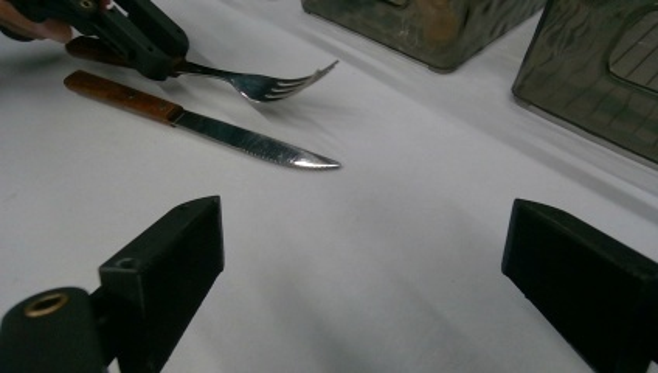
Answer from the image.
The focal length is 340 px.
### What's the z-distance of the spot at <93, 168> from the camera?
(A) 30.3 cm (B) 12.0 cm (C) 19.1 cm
(C) 19.1 cm

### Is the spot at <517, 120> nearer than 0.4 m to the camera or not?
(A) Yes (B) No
(A) Yes

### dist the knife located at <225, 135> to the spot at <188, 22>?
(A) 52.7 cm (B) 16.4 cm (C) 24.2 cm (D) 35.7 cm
(B) 16.4 cm

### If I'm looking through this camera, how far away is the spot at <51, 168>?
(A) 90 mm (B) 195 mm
(B) 195 mm

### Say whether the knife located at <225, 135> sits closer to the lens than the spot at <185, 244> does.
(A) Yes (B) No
(B) No

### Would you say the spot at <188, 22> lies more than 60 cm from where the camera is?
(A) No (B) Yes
(A) No

